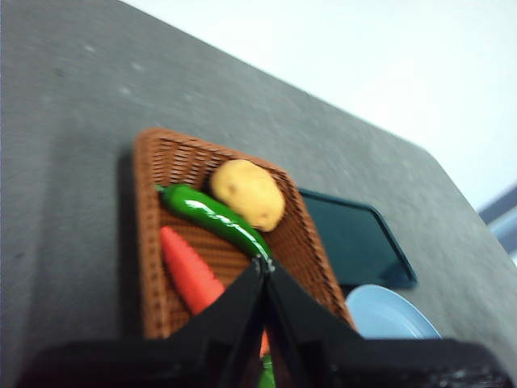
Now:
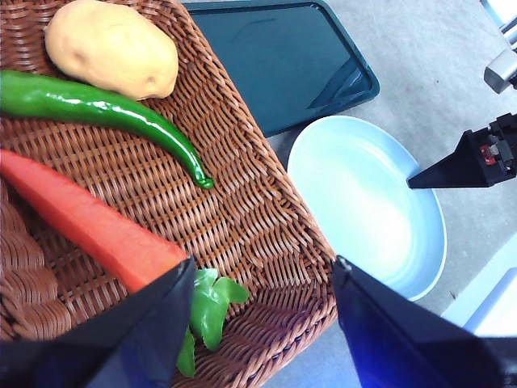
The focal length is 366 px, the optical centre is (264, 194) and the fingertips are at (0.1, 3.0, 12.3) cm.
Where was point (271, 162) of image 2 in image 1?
[337, 293]
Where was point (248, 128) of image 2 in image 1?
[322, 266]
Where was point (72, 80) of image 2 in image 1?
[217, 201]
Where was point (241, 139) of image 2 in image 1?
[316, 272]
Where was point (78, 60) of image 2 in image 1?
[230, 190]
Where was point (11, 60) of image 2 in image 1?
[182, 181]
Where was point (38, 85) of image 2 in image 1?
[198, 197]
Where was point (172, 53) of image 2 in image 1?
[281, 204]
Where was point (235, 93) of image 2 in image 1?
[317, 240]
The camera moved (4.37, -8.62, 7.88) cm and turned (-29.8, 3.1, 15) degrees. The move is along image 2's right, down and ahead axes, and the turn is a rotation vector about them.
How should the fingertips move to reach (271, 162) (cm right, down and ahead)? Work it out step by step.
Same point in image 1: (337, 293)
Lens distortion: small
With the camera's turn undone = (337, 293) rotated by (29.8, -3.1, -15) degrees = (315, 80)
Shift in y = 80 - 162 = -82 px
Pixels from centre = 80 - 194 = -114 px
Depth = (focal length × move down - pixels from centre × move ahead) / shift = (366 × (-8.62) - (-114) × 7.88) / (-82) = (-3154.92 - (-898.32)) / (-82) = -2256.6 / (-82) = 27.5 cm
Right of the camera = (x - centre x) × depth / focal length = (271 - 264) × 27.5 / 366 = 0.5 cm
Down from the camera = (y - centre y) × depth / focal length = (162 - 194) × 27.5 / 366 = -2.4 cm
Offset = (right, down, depth) - fingertips = (0.5, -2.4, 27.5) - (0.1, 3.0, 12.3) = (0.4, -5.4, 15.2) cm
Between the fingers? no
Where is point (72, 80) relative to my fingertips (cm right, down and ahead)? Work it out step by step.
Same point in image 1: (217, 201)
Lens distortion: small
With the camera's turn undone = (217, 201) rotated by (29.8, -3.1, -15) degrees = (165, 13)
Shift in x = 165 - 72 = 93 px
Pixels from centre = 165 - 264 = -99 px
Depth = (focal length × move right - pixels from centre × move ahead) / shift = (366 × 4.37 - (-99) × 7.88) / 93 = (1599.42 - (-780.12)) / 93 = 2379.54 / 93 = 25.6 cm
Right of the camera = (x - centre x) × depth / focal length = (72 - 264) × 25.6 / 366 = -13.4 cm
Down from the camera = (y - centre y) × depth / focal length = (80 - 194) × 25.6 / 366 = -8.0 cm
Offset = (right, down, depth) - fingertips = (-13.4, -8.0, 25.6) - (0.1, 3.0, 12.3) = (-13.5, -11.0, 13.3) cm
Between the fingers? no
